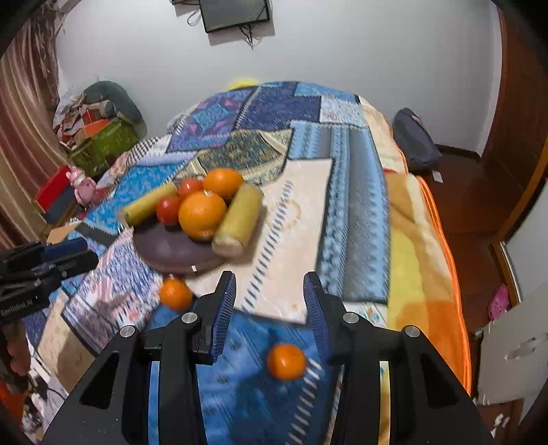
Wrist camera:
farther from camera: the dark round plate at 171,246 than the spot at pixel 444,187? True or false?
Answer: false
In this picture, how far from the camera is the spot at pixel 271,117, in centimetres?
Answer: It's roughly 49.4 cm from the lens.
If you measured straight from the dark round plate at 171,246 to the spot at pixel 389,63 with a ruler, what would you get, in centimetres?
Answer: The distance is about 157.6 cm.
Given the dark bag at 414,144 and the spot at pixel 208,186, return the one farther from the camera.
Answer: The dark bag at 414,144 sits farther back.
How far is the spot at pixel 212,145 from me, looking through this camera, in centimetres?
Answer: 49.1 cm.
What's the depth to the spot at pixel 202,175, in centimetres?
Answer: 39.8 cm.
